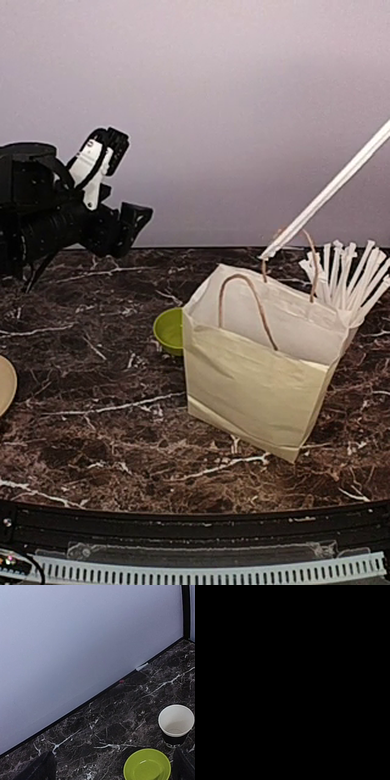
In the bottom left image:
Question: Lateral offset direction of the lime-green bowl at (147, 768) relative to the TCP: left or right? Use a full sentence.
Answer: To line up with the lime-green bowl at (147, 768), the gripper must shift right.

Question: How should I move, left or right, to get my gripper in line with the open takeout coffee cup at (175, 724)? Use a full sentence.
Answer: To reach the open takeout coffee cup at (175, 724), the hand has to go right.

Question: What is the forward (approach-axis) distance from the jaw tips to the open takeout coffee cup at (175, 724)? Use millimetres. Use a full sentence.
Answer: Looking down the gripper's axis, the fingertips are behind the open takeout coffee cup at (175, 724) by 258 mm.

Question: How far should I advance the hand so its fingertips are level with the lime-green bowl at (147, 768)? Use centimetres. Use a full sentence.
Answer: To be level with the lime-green bowl at (147, 768), the gripper must still advance 19 cm.

